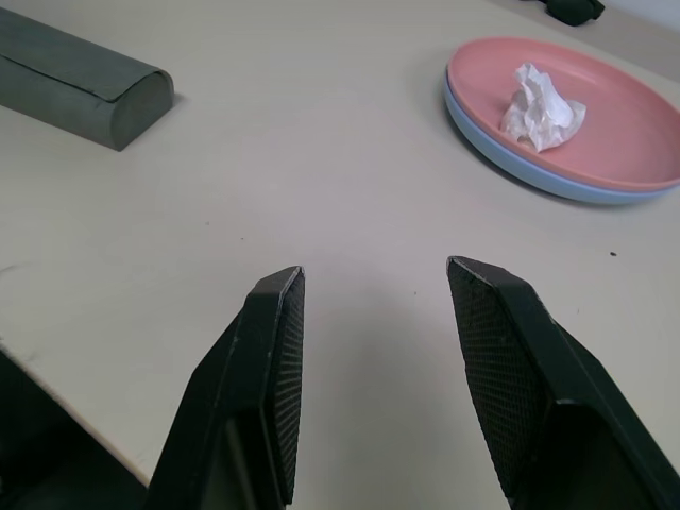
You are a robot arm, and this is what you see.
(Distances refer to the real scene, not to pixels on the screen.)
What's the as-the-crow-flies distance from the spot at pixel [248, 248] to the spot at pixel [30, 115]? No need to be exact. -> The distance from the spot at pixel [248, 248] to the spot at pixel [30, 115] is 16 centimetres.
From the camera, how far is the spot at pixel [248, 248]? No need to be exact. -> The depth of the spot at pixel [248, 248] is 22 centimetres.
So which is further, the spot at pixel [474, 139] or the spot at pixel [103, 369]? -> In terms of distance to the camera, between the spot at pixel [474, 139] and the spot at pixel [103, 369] the larger belongs to the spot at pixel [474, 139].
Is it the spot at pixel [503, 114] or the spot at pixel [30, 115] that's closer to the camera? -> Of the spot at pixel [503, 114] and the spot at pixel [30, 115], the camera is closer to the spot at pixel [30, 115].
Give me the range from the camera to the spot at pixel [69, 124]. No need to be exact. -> The estimated depth of the spot at pixel [69, 124] from the camera is 24 centimetres.
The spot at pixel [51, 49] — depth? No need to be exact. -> The image puts the spot at pixel [51, 49] at a depth of 25 centimetres.
